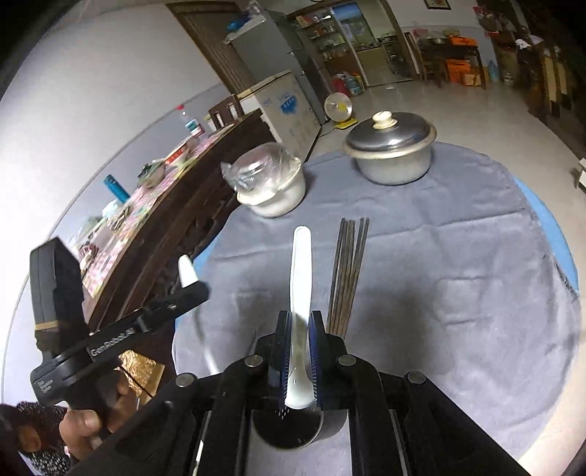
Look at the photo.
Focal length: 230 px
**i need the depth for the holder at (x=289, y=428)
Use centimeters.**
21.0cm, roughly.

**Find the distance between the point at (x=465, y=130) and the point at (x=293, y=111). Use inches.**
Around 65.3in, point to point.

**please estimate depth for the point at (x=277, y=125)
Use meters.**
Depth: 1.580m.

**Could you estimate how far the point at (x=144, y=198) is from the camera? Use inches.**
Its depth is about 29.0in.

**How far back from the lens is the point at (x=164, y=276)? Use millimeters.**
It's roughly 517mm from the lens.

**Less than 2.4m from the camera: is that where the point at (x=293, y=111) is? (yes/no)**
Yes

